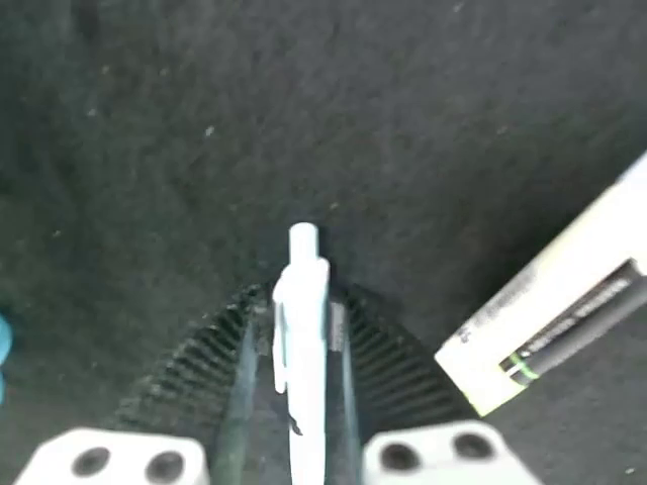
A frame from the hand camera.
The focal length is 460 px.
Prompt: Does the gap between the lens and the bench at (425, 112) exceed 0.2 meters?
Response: nope

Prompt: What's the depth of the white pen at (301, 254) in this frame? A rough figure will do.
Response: The camera is 0.11 meters from the white pen at (301, 254).

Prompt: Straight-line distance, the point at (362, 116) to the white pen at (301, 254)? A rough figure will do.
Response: Somewhere around 0.04 meters.

